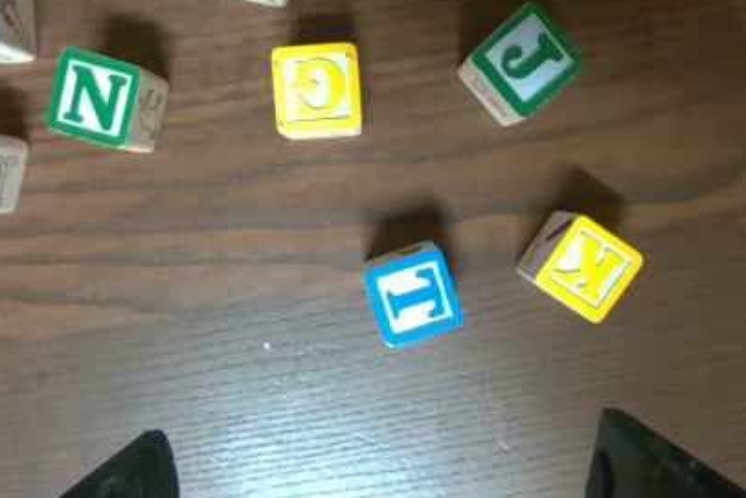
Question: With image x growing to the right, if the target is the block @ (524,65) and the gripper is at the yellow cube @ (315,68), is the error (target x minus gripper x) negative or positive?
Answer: positive

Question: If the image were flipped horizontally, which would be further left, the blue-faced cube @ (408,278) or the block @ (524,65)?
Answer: the block

